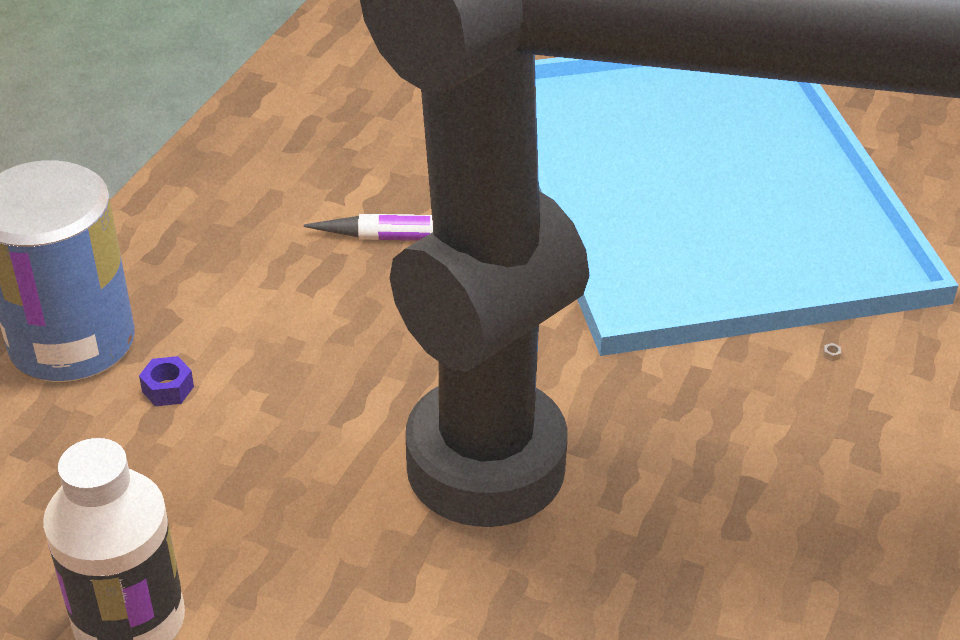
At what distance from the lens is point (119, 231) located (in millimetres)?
984

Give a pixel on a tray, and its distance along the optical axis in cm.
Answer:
(721, 206), 100.5 cm

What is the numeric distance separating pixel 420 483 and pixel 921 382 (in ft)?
1.002

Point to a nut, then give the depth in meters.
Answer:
(163,373), 0.880 meters

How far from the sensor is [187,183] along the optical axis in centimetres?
102.2

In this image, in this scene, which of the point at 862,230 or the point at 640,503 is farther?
the point at 862,230

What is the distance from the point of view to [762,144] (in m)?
1.057

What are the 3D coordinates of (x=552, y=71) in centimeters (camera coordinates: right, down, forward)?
(5.3, -18.1, 111.3)

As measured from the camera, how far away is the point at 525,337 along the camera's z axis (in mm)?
742

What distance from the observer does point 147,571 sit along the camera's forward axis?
70.6 centimetres

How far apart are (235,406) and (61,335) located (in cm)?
10.4

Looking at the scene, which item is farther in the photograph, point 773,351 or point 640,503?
point 773,351

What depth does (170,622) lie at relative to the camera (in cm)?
74.2

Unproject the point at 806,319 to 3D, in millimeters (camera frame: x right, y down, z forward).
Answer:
(197, 0, 921)

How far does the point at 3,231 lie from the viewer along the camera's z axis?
80.9 cm

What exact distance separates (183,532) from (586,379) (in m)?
0.247

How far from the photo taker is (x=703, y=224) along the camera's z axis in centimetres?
99.1

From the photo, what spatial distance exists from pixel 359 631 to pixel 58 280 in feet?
0.834

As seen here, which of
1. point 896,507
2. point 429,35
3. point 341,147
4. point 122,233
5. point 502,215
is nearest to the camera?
point 429,35
